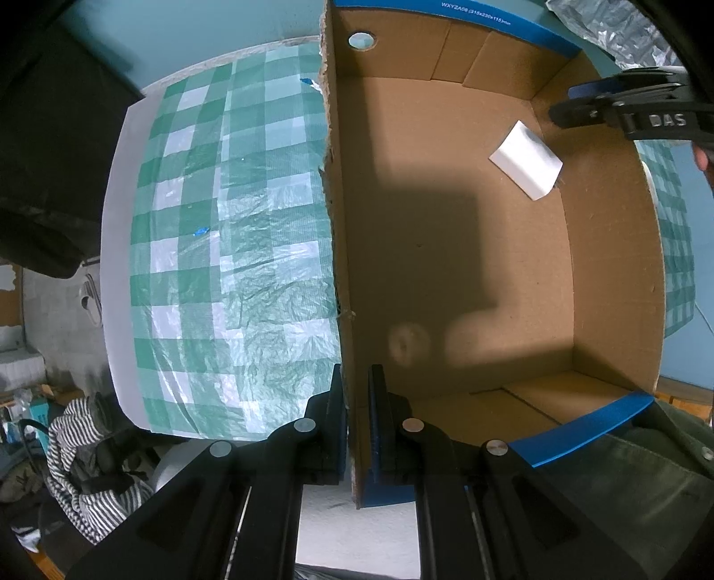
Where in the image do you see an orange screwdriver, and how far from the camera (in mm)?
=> No orange screwdriver in view
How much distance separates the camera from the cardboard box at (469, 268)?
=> 201 mm
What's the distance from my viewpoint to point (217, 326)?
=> 199 mm
